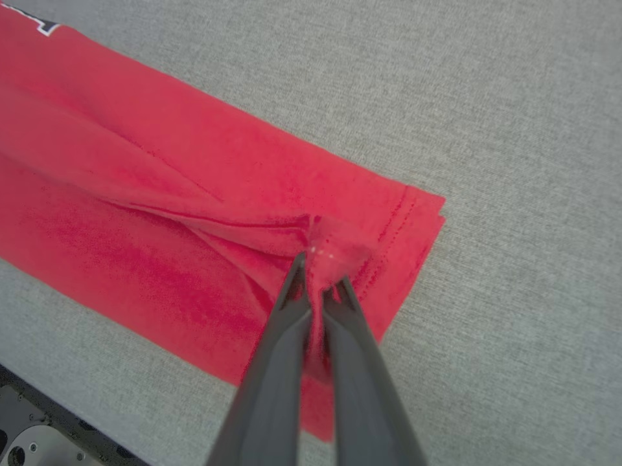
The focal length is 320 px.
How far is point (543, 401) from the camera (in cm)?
13.5
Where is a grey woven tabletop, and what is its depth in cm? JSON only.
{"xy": [538, 130], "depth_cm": 15.4}
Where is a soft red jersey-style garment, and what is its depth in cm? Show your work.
Position in the image: (149, 195)
Endpoints: (79, 302), (180, 82)
Apparent size = √((180 - 79)² + (302 - 82)²) = 242 px
Real size ≈ 13.4 cm
Distance = focal length × real size / apparent size = 320 × 13.4 / 242 = 17.7 cm
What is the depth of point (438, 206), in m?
0.150
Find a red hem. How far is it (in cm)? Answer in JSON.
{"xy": [409, 227], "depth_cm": 14.8}
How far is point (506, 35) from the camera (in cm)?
16.7
